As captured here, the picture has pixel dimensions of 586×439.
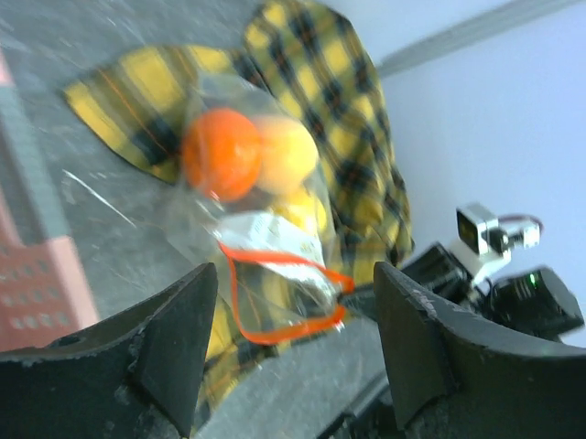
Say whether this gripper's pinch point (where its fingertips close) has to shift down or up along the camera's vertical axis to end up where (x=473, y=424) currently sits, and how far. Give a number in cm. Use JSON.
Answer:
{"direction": "down", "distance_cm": 2.0}

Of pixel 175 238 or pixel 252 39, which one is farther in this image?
pixel 252 39

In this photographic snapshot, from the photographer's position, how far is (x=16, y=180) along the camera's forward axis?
0.17 meters

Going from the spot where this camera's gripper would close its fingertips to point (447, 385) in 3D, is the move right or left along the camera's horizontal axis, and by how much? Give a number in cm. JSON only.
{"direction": "right", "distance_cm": 3.3}

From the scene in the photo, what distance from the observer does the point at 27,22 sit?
264 millimetres

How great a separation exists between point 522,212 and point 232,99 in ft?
2.34

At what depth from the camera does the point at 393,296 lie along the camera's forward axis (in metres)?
0.11

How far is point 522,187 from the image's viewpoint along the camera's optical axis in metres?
0.78

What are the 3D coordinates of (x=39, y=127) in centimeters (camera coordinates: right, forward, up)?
(-18.9, 25.7, 6.7)

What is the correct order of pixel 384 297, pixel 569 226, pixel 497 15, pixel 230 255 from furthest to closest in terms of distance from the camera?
pixel 497 15
pixel 569 226
pixel 230 255
pixel 384 297

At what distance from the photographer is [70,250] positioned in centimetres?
18.4

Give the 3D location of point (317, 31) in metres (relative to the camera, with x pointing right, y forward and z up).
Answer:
(0.034, 0.653, 0.345)

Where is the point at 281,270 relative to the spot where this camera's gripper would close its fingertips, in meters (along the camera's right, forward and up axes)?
(-0.011, 0.134, -0.022)

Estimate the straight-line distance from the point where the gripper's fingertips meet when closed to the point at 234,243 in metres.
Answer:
0.12

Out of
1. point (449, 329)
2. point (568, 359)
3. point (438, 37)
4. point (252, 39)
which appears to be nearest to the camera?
point (568, 359)

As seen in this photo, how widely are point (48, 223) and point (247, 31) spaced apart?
0.44 meters

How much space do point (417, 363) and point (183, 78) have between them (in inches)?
15.14

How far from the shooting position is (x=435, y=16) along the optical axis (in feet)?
2.63

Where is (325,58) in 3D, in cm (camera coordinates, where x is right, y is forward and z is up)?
(5.1, 67.9, 30.5)

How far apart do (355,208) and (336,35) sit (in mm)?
339

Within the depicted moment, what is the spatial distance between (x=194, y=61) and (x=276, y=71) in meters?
0.19

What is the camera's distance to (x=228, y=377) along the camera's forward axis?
1.150 ft

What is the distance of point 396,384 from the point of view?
0.11 metres

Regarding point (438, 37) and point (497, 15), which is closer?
point (497, 15)

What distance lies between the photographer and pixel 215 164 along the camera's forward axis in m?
0.31

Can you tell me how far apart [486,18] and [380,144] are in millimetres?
409
